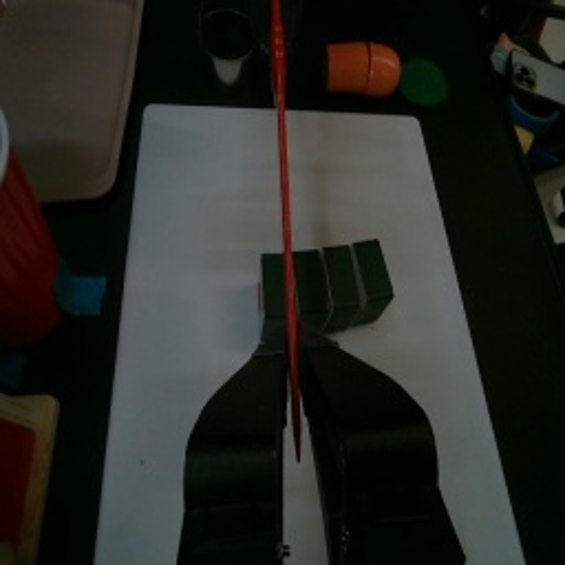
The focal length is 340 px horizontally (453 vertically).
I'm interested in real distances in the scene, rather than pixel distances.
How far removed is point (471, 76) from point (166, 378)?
38.7 cm

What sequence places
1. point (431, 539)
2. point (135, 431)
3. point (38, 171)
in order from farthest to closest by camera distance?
point (38, 171)
point (135, 431)
point (431, 539)

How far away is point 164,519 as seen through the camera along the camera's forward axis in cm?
19.6

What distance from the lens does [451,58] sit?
380 mm

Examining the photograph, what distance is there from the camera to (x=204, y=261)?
26.1 centimetres

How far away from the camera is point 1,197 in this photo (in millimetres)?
177

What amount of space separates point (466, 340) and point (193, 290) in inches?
8.03

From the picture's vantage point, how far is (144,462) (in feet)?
0.675

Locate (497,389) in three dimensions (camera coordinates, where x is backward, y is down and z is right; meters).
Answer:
(-0.238, 0.056, 0.151)

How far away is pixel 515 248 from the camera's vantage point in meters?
0.286

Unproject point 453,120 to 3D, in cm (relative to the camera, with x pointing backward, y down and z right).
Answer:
(-34.2, -12.4, 17.2)

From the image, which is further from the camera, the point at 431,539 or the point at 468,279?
the point at 468,279

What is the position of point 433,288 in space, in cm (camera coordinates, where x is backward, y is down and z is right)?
(-26.5, 0.3, 11.7)

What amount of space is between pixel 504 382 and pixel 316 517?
15.2 cm

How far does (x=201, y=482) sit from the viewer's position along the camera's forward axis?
69mm

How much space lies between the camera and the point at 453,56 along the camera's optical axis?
1.254 ft

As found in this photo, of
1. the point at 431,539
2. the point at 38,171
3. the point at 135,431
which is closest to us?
the point at 431,539

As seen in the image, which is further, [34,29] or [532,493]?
[34,29]

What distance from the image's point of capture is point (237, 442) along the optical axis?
72 millimetres

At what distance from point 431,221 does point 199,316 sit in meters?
0.200

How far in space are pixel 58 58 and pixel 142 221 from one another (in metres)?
0.183

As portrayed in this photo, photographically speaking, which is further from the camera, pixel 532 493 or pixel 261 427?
pixel 532 493

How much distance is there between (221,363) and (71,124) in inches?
8.75
